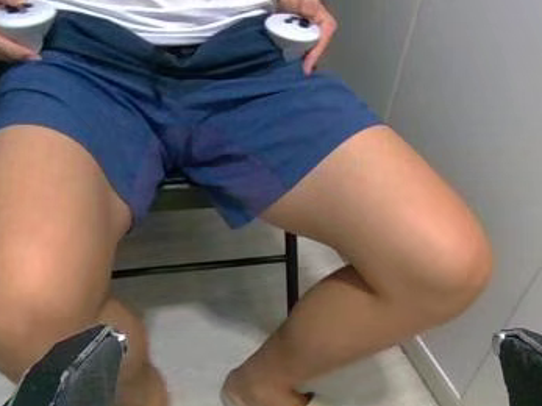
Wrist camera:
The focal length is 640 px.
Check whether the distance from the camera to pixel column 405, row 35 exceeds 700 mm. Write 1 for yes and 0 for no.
1

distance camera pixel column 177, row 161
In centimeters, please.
77.8 cm.

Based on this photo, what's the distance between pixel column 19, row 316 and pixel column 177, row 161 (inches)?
12.5 in.

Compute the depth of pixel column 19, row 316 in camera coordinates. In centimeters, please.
50.7 cm.

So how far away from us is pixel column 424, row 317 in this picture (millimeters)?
673 mm.

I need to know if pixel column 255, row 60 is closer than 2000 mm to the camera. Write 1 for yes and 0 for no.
1

